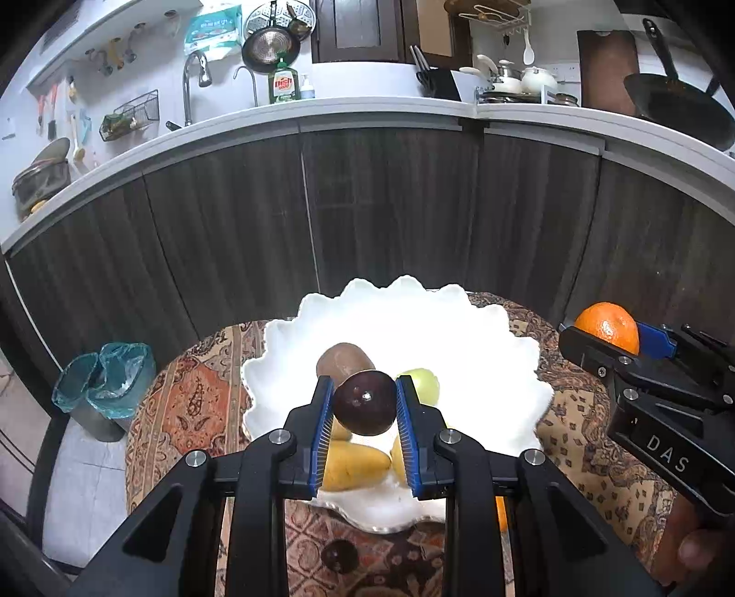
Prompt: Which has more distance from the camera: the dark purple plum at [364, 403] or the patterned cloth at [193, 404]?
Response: Looks like the patterned cloth.

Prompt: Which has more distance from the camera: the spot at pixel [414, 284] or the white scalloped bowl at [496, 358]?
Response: Looks like the spot at pixel [414, 284].

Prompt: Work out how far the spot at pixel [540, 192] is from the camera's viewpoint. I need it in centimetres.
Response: 44.0 cm or so.

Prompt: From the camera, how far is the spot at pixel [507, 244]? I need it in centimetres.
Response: 59.3 cm.

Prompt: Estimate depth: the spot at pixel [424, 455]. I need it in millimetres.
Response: The depth is 69 mm.

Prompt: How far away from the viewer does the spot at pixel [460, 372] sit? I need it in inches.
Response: I'd say 11.8 in.

